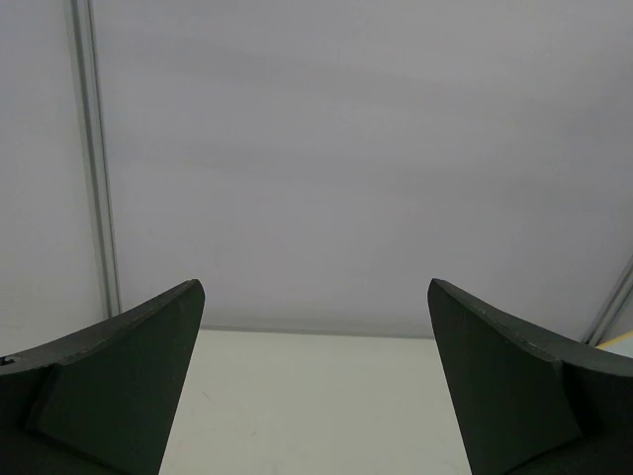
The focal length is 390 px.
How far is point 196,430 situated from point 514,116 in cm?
79.5

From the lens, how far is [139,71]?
2.037ft

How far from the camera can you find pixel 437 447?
66.6 cm

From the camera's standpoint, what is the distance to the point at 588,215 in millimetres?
849

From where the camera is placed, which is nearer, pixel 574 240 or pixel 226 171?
pixel 226 171

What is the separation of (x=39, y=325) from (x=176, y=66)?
57.9 cm

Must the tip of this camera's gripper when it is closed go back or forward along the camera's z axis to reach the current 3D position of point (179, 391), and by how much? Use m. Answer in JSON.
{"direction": "back", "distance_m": 0.022}

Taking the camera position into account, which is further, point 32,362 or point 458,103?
point 458,103

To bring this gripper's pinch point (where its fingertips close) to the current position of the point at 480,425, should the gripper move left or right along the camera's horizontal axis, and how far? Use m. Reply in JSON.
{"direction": "right", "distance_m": 0.045}

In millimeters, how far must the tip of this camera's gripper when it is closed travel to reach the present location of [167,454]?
581

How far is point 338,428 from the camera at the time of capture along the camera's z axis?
2.201 ft

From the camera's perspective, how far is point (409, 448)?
0.656m

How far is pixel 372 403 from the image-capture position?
28.79 inches

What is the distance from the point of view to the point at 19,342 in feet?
2.521

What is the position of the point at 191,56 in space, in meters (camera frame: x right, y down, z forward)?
(-0.205, -0.300, 0.619)

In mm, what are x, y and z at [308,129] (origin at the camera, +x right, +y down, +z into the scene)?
(-19, -205, 694)

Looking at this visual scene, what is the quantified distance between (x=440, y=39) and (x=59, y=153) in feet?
2.178

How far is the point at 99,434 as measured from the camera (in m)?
0.081

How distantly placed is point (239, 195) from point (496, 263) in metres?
0.590

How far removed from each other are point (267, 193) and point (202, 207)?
127mm

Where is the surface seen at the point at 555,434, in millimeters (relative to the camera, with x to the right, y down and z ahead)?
(44, 35, 71)

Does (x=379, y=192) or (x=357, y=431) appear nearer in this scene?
(x=357, y=431)

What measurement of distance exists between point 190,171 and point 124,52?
21.0 cm

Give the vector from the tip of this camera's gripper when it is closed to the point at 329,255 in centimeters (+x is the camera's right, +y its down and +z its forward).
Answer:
(2.5, 0.8, 67.3)

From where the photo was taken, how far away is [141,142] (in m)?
0.672

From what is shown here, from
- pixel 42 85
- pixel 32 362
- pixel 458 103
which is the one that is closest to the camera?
pixel 32 362

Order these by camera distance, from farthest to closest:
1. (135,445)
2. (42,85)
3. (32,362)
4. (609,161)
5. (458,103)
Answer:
(609,161)
(458,103)
(42,85)
(135,445)
(32,362)
